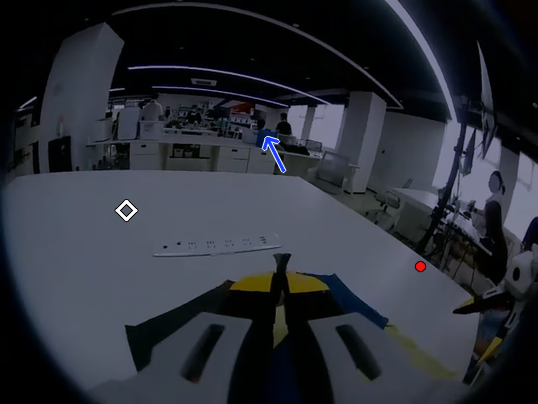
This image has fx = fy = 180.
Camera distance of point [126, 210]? 37 centimetres
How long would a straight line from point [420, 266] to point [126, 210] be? 90 centimetres
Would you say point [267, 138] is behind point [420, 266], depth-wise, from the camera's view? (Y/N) Y
